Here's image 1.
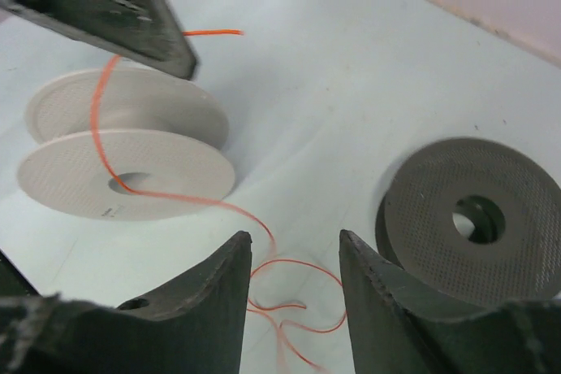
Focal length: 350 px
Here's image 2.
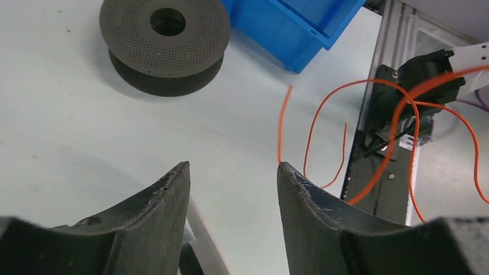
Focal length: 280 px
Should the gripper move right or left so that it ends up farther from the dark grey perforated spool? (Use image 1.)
left

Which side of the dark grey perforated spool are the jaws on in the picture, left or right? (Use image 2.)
right

